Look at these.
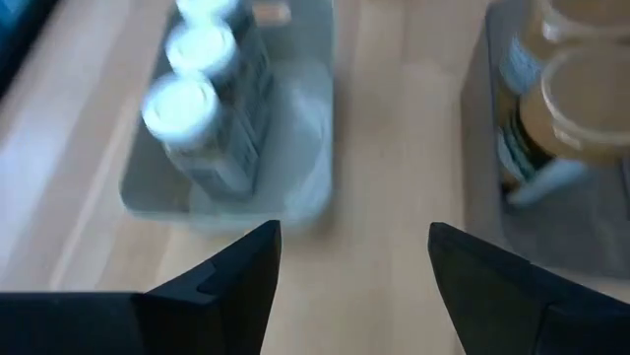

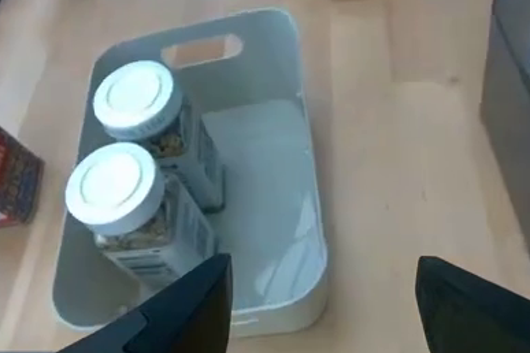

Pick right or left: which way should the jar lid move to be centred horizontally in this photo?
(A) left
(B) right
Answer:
(B) right
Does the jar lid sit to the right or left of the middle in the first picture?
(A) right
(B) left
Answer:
(B) left
